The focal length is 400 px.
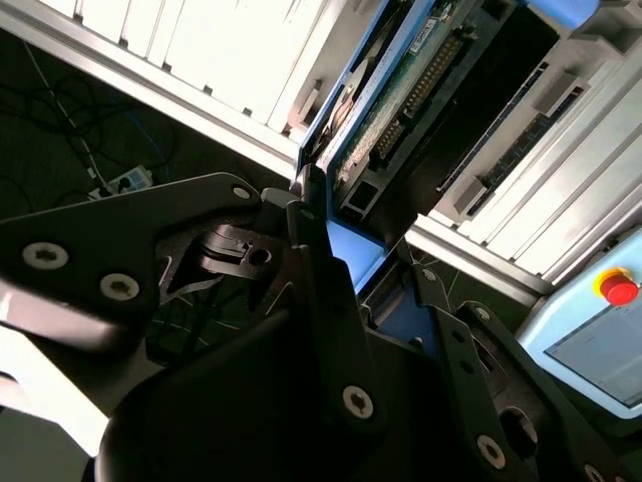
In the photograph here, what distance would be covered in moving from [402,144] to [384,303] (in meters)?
0.051

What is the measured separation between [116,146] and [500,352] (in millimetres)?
1397

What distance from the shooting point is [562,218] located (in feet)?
1.337

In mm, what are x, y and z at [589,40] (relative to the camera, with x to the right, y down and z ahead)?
(201, -148, 293)

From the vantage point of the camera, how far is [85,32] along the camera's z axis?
33.9 cm

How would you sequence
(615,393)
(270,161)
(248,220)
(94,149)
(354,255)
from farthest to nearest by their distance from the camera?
(94,149) > (615,393) > (270,161) > (354,255) > (248,220)

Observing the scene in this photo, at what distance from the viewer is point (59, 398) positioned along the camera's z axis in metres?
0.064

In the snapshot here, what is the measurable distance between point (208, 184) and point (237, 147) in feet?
0.969

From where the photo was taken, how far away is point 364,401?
66 mm

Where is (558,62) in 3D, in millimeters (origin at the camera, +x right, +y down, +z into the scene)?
(196, -144, 322)

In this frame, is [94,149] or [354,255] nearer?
[354,255]

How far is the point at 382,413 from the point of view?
0.213ft

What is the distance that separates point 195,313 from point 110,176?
59.5 cm

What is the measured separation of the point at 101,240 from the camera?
74 mm

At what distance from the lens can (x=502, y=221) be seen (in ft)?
1.353

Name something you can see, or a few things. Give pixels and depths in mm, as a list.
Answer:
- disk [402, 95]: 116 mm

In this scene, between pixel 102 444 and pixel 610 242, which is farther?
pixel 610 242

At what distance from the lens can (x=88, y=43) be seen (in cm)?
34.3
